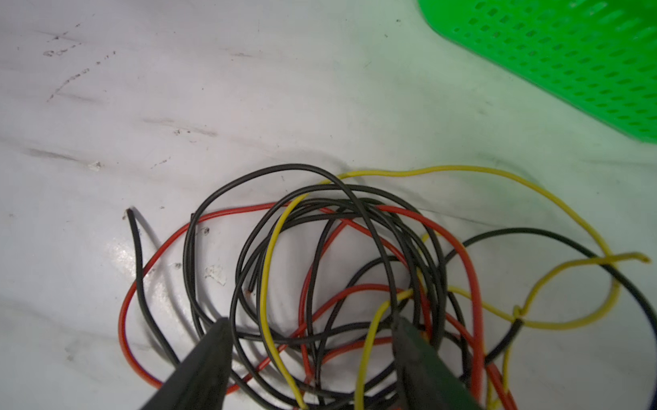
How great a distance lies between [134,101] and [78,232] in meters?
0.078

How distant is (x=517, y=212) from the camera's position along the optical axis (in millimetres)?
177

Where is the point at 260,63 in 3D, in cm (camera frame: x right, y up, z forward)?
(-4.4, 8.5, 16.4)

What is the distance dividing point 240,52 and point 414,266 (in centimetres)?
16.0

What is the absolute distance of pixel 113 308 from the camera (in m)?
0.147

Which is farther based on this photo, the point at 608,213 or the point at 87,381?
the point at 608,213

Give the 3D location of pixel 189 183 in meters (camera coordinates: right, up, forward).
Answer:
(-0.084, 0.012, 0.155)

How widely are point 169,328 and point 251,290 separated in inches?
1.93

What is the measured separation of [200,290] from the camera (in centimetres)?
15.3

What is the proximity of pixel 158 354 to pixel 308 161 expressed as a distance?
132mm

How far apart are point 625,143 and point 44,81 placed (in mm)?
374

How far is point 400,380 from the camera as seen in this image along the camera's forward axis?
0.096 m

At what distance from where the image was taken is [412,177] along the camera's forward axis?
0.171 m

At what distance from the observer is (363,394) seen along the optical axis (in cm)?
15.5

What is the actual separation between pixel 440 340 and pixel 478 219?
0.072 m

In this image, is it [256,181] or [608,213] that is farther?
[608,213]

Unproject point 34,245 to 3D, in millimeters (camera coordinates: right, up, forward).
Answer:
(-167, -21, 144)

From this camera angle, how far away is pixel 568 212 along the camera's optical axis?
0.180 metres

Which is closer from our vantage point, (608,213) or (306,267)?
(306,267)

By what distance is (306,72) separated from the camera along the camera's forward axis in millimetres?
167

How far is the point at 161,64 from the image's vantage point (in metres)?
0.157
